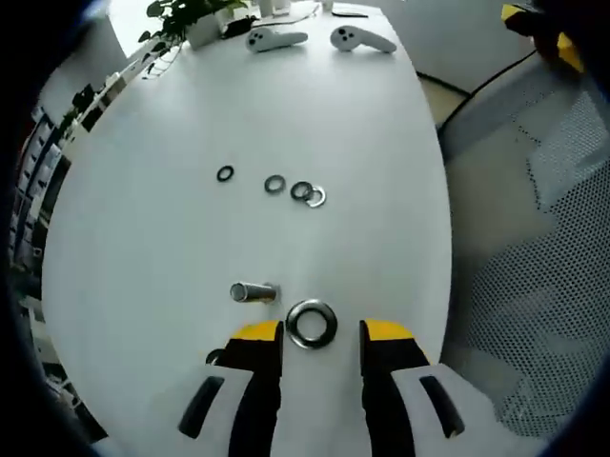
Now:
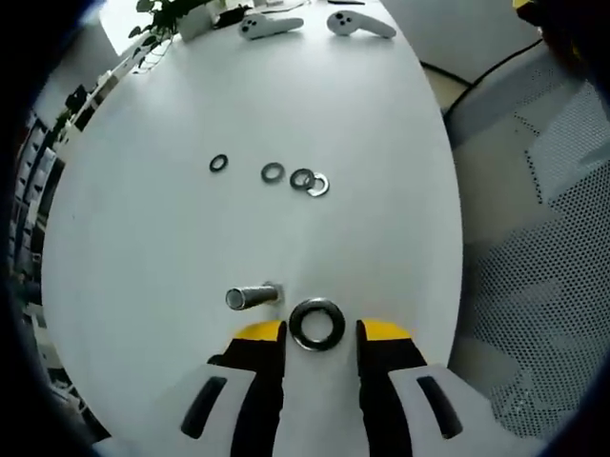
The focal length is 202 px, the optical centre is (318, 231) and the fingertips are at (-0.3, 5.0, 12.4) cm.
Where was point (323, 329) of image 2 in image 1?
[317, 329]
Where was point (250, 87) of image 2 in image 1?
[255, 99]
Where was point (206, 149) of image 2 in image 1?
[213, 159]
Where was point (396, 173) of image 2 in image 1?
[391, 186]
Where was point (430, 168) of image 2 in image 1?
[422, 182]
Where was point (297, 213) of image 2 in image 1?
[297, 223]
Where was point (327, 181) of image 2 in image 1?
[324, 193]
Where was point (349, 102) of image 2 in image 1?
[349, 117]
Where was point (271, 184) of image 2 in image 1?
[273, 195]
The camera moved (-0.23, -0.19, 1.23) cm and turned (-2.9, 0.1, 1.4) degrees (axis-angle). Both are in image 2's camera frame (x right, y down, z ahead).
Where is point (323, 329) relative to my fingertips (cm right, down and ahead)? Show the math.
Match in image 1: (317, 329)
Lens distortion: small
Without the rotation = (317, 329) rotated by (2.9, -0.1, -1.4) degrees = (319, 317)
Shift in y = 317 - 329 = -12 px
Pixels from centre = 317 - 231 = 86 px
Depth = (focal length * move down - pixels from centre * move ahead) / shift = (202 * (-0.19) - 86 * 1.23) / (-12) = (-38.38 - 105.78) / (-12) = -144.16 / (-12) = 12.0 cm
Right of the camera ≈ 0.3 cm
Down from the camera ≈ 6.3 cm
Offset = (right, down, depth) - fingertips = (0.3, 6.3, 12.0) - (-0.3, 5.0, 12.4) = (0.6, 1.3, -0.4) cm
Between the fingers? maybe
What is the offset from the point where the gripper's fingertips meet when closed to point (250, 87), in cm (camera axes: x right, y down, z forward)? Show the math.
Match in image 1: (255, 99)
Lens distortion: too large to triangulate
Depth by eye ≈ 19.2 cm
Right of the camera ≈ -8.4 cm
Down from the camera ≈ -17.9 cm
Offset = (right, down, depth) - fingertips = (-8.4, -17.9, 19.2) - (-0.3, 5.0, 12.4) = (-8.1, -22.9, 6.8) cm
Between the fingers? no
